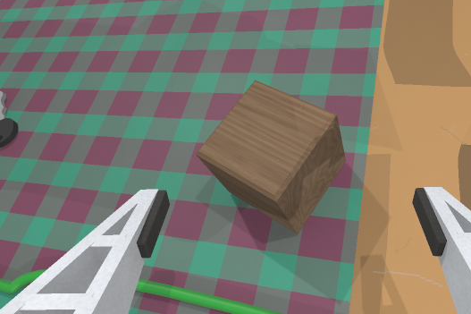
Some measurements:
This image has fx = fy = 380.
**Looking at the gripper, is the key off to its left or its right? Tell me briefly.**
Easy: left.

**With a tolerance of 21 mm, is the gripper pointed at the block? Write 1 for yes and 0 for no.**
1

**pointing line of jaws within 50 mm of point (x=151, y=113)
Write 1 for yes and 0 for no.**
0

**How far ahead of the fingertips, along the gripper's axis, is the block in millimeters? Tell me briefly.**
31 mm from the fingertips.

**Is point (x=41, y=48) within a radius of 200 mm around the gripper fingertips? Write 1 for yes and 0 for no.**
0

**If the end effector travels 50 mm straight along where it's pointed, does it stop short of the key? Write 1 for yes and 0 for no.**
1

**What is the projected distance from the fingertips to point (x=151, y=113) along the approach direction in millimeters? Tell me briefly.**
Approximately 109 mm.

